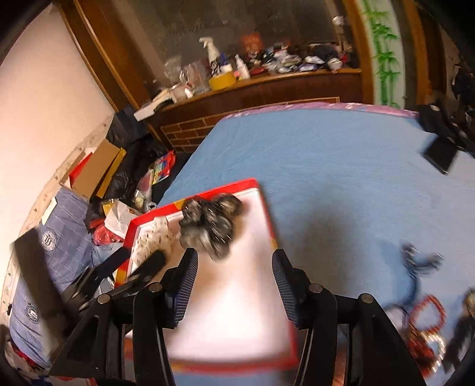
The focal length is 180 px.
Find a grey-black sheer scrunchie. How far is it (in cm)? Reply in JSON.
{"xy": [211, 226], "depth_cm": 24.6}
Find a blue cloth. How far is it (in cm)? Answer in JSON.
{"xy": [327, 166], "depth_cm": 28.9}
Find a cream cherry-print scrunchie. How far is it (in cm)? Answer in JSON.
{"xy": [154, 235], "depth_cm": 28.2}
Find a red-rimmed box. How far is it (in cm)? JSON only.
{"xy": [237, 287], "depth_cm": 21.1}
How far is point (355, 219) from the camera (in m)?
0.212
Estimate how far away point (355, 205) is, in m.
0.224
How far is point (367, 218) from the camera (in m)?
0.204
